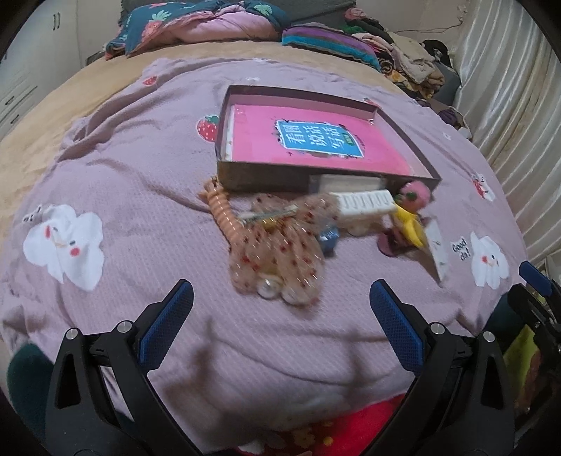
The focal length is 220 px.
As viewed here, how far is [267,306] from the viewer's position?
0.522 feet

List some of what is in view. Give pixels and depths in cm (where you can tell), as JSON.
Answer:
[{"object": "pink book", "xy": [316, 140], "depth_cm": 29.5}, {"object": "shallow dark box", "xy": [267, 177], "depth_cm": 20.6}, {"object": "lilac blanket", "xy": [140, 168], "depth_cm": 21.5}, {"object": "orange spiral tie", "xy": [219, 207]}, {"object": "pink pompom", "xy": [416, 195], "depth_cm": 22.0}, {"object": "dotted tan bow clip", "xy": [277, 246], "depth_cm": 14.7}]

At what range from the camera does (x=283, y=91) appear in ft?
1.108

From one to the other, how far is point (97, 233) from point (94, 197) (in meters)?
0.054

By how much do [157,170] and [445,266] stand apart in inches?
13.97

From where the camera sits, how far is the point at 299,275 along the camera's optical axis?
5.50 inches

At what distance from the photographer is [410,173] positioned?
0.991 feet

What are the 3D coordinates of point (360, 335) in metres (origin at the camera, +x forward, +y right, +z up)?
(0.154, 0.067, -0.093)

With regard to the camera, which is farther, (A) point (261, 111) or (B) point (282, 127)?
(A) point (261, 111)

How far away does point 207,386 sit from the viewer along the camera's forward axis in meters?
0.116

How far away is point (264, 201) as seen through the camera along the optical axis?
0.632ft

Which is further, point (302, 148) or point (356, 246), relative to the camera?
point (302, 148)

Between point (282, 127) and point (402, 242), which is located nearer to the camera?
point (402, 242)

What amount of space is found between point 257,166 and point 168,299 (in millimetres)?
142

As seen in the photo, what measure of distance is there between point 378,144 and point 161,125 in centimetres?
36.3

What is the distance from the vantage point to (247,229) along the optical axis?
163 mm

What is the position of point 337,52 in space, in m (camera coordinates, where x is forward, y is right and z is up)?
(0.905, 0.324, 0.966)

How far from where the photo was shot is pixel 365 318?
0.163 m
